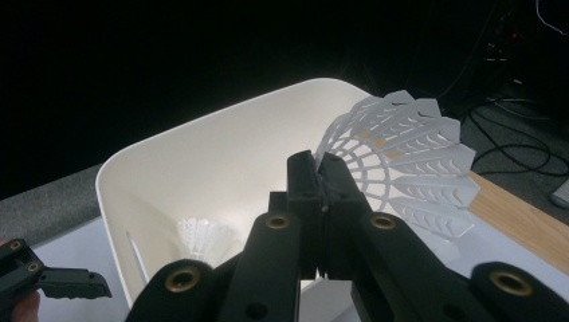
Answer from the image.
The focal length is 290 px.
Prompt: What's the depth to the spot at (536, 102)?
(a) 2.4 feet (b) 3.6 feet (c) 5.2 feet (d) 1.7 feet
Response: (c)

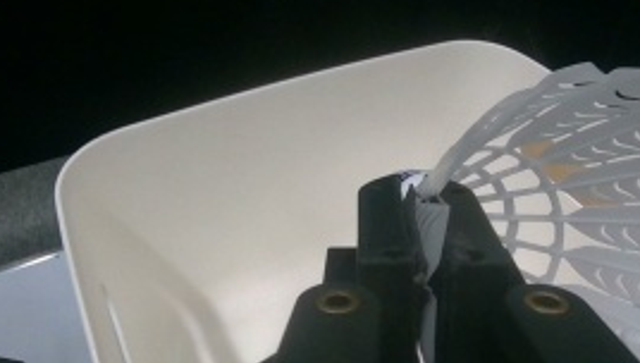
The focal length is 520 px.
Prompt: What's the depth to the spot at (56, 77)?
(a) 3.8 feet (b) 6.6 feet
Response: (a)

